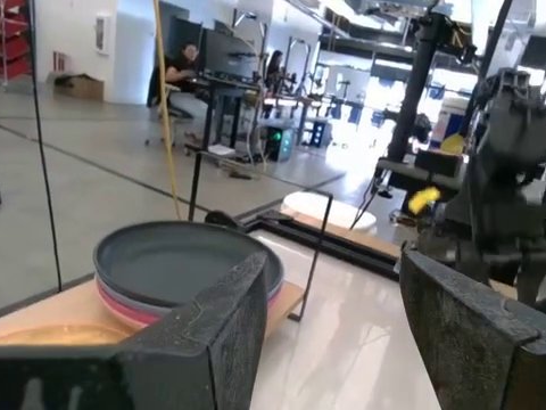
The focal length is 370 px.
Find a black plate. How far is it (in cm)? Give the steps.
Location: (160, 260)
Endpoints: (96, 269), (277, 257)
Apparent size = sqrt((277 - 96)^2 + (269 - 257)^2) = 181 px
Actual size: about 19.9 cm
Distance = focal length * actual size / apparent size = 370 * 19.9 / 181 = 40.7 cm
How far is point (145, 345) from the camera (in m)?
0.056
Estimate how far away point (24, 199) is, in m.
2.510
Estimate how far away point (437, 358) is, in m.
0.084
